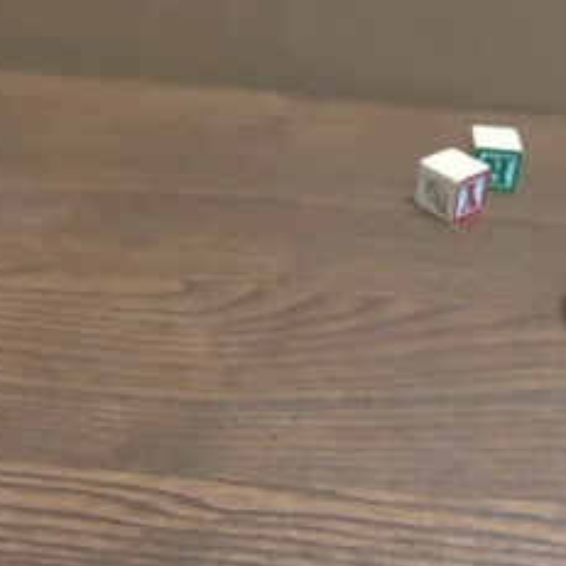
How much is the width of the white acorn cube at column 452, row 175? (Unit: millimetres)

40

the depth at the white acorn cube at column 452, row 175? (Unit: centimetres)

46

